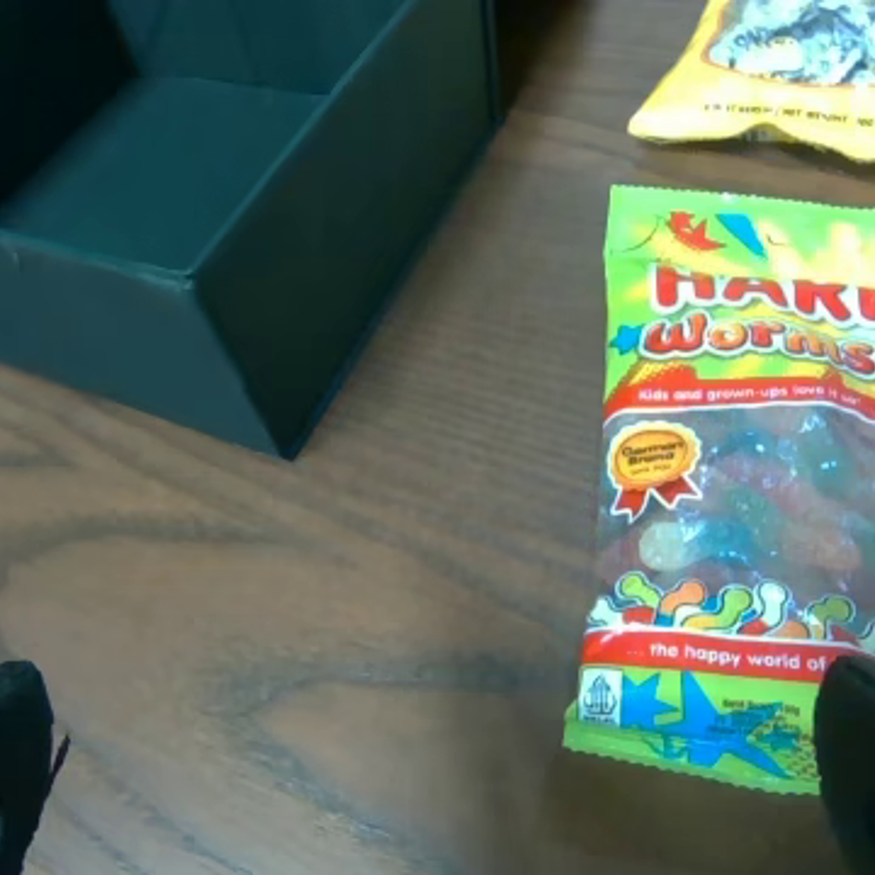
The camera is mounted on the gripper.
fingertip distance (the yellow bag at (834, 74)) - 28.0cm
